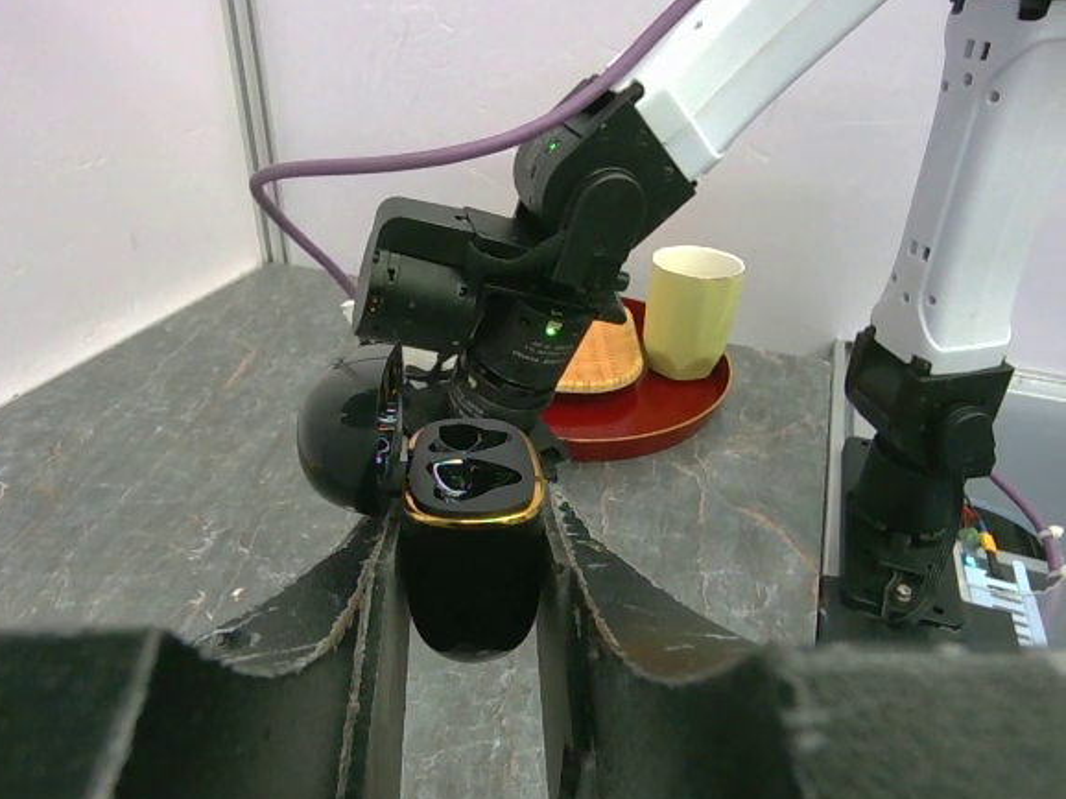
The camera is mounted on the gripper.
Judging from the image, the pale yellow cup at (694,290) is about 4.8 in long.
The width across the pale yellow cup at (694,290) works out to 3.0 in.
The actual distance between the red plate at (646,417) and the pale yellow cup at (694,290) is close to 4.7 in.
